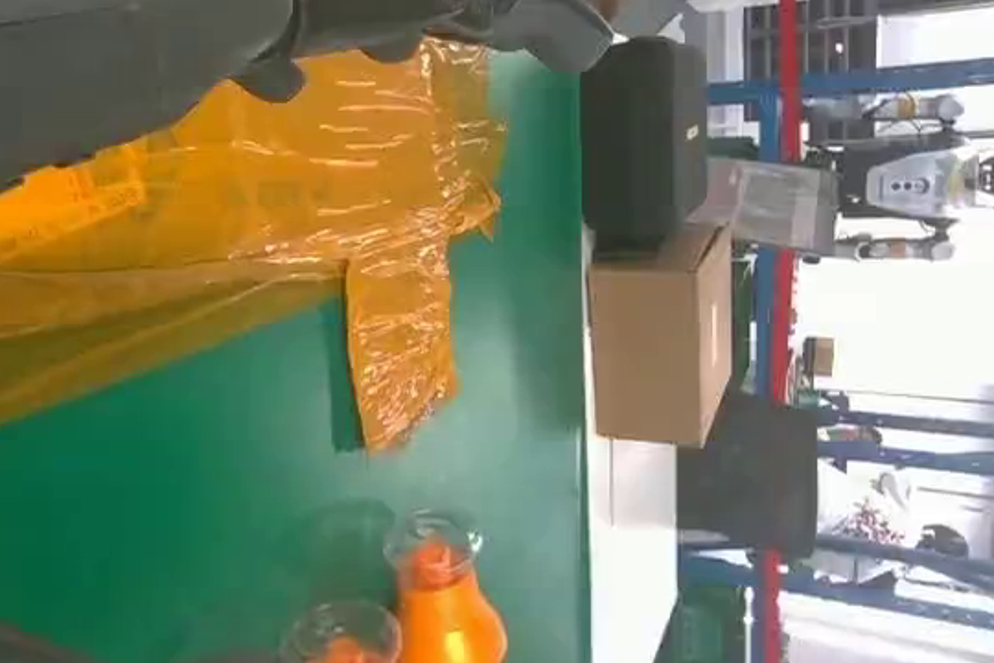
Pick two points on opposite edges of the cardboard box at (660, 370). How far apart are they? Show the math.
Physical size ≈ 21.1 cm
Opposite edges: (660, 253), (660, 442)
Size in pixels = 442 − 253 = 189 px
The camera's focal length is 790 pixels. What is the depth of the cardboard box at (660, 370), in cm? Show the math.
Distance from the camera = focal length × physical size / size in pixels = 790 × 21.1 / 189 = 88.2 cm
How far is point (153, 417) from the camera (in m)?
0.33
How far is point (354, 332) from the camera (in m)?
0.45
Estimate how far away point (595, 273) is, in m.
0.86
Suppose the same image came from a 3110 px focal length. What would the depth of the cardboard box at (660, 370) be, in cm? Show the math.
Distance from the camera = focal length × physical size / size in pixels = 3110 × 21.1 / 189 = 347.2 cm
